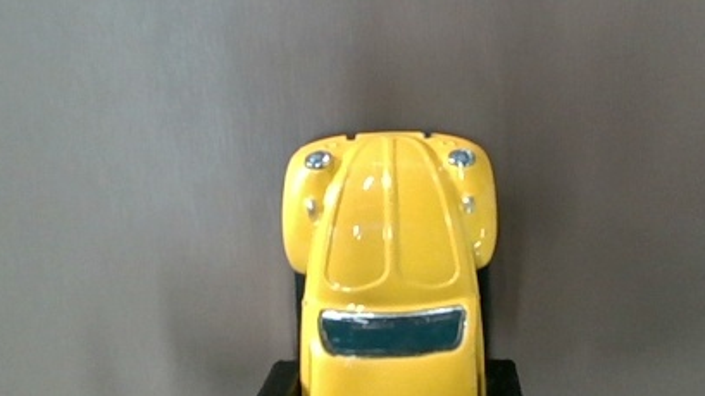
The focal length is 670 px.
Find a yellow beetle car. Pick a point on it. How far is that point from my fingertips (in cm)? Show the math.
Where the fingertips would meet: at (392, 395), depth ≈ 16.4 cm
Yellow beetle car: at (388, 212), depth ≈ 13.1 cm
Forward = object depth − fingertip depth = 13.1 − 16.4 = -3.3 cm
Right of the fingertips ≈ 0.1 cm
Down from the fingertips ≈ -4.9 cm
Distance = √(forward² + right² + down²) = √((-3.3)² + 0.1² + (-4.9)²) = 5.9 cm
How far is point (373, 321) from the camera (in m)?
0.126
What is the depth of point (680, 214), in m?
0.169
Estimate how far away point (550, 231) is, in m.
0.166
